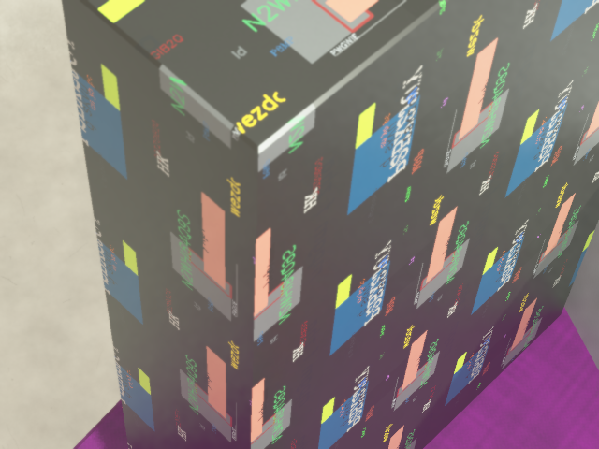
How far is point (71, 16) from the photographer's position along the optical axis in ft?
0.98

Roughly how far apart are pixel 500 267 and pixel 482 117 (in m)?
0.12

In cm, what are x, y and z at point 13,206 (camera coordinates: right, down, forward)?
(-31.6, -2.0, 167.2)

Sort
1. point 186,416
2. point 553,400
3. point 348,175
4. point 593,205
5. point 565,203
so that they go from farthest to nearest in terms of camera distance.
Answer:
1. point 553,400
2. point 593,205
3. point 565,203
4. point 186,416
5. point 348,175

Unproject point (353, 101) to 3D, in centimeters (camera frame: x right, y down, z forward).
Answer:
(1.0, -2.4, 29.3)

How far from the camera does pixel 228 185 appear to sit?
0.968ft

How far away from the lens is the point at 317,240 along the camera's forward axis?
1.079 ft

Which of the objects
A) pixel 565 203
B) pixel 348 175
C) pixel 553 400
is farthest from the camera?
pixel 553 400

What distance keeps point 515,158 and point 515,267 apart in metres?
0.09

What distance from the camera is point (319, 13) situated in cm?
29.2

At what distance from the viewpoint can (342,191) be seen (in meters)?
0.32

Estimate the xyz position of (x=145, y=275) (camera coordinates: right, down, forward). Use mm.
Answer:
(-38, 12, 368)

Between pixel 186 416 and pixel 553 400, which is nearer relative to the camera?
pixel 186 416

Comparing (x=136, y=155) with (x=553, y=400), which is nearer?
(x=136, y=155)

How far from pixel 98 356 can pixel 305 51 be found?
132.2 cm

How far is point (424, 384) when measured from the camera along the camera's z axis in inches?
19.46

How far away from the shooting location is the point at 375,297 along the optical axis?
1.278 feet

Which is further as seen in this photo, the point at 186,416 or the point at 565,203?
the point at 565,203

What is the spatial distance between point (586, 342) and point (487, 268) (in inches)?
5.59

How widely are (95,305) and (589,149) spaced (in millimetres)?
1201

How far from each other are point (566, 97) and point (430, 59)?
0.10 m

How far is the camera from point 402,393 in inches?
18.88

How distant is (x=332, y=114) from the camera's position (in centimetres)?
28.9
